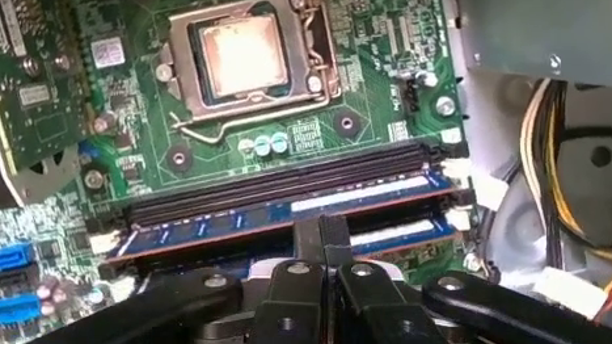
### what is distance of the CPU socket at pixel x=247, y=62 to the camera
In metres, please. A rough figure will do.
0.22 metres

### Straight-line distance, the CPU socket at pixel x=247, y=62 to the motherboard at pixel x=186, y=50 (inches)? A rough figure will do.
1 inch

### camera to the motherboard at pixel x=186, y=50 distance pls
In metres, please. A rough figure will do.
0.22 metres

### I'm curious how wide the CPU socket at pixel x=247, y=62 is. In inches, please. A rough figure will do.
2 inches

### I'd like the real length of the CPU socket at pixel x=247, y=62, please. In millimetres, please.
73 millimetres

